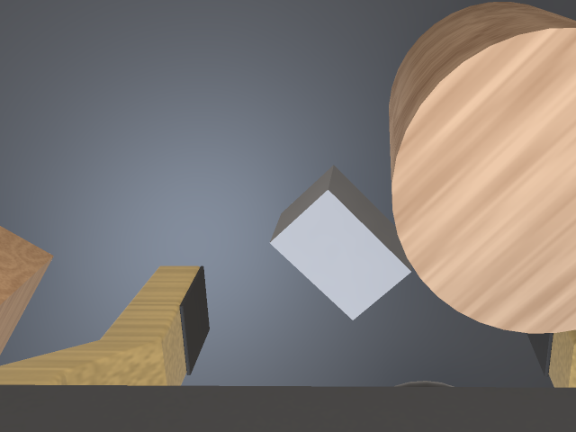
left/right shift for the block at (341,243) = left by 6mm
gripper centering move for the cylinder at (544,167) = right by 26mm, then up by 39mm
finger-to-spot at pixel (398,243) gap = 19mm
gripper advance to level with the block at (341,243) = 8mm
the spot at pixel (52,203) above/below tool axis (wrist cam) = up by 11mm
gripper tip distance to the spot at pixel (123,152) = 69mm
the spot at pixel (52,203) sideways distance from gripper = left by 78mm
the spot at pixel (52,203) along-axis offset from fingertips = 28mm
